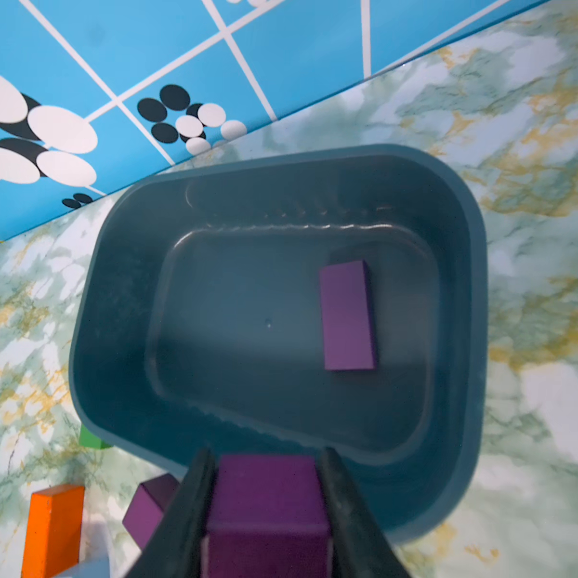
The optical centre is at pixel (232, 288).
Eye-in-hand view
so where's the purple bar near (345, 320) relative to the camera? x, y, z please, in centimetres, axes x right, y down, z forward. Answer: [5.3, 2.1, 19.0]
